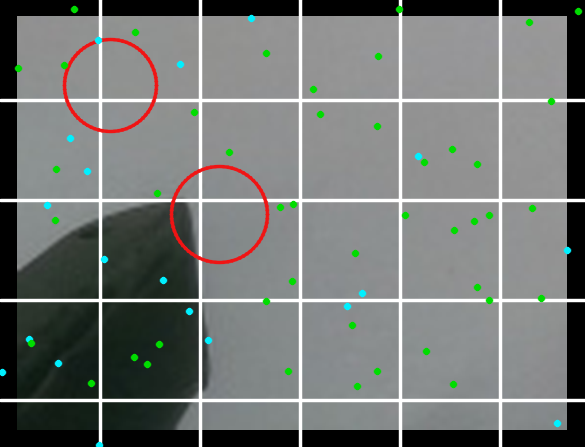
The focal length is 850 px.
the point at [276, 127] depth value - 192 millimetres
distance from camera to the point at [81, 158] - 189 millimetres
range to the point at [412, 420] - 146 millimetres
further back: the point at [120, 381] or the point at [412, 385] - The point at [412, 385]
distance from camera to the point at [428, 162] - 183 millimetres
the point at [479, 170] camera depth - 180 millimetres
